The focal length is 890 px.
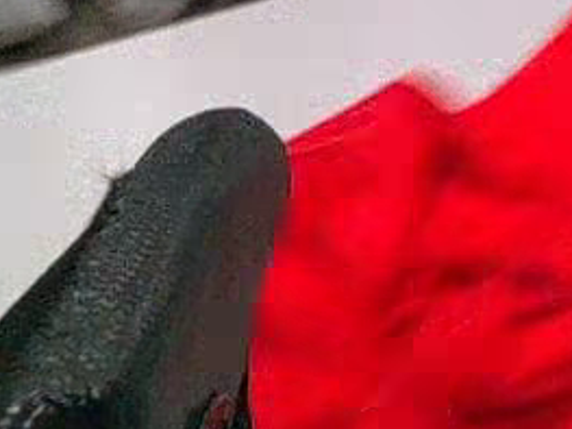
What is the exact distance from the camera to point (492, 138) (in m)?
0.339

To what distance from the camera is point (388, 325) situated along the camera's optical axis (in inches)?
10.22

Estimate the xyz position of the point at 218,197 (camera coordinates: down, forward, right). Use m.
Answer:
(-0.002, 0.082, -0.006)

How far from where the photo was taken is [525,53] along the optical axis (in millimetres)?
459

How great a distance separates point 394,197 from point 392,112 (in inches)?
1.96

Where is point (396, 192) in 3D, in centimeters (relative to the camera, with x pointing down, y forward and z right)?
(-0.7, 30.3, 3.8)

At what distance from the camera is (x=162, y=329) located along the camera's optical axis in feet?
0.223

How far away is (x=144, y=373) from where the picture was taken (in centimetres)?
6.6

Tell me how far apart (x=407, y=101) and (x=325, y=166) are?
0.171 feet

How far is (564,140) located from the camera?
0.346 meters

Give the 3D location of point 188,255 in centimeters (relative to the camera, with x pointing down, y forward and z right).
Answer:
(0.3, 7.3, -0.7)

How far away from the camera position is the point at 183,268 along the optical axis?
0.072 m

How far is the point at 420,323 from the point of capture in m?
0.262

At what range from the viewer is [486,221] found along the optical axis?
0.299m
